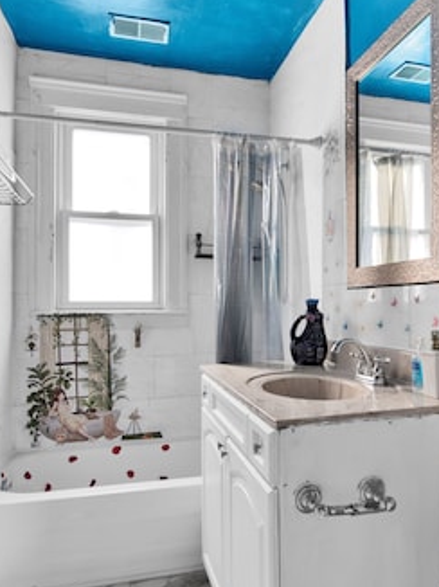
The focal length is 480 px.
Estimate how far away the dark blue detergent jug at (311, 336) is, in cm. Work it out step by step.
Edges: (309, 298), (308, 366)
True size ≈ 28.0 cm
Apparent size = √((309 - 308)² + (366 - 298)²) = 68 px
Distance from the camera = focal length · true size / apparent size = 480 · 28.0 / 68 = 197.6 cm
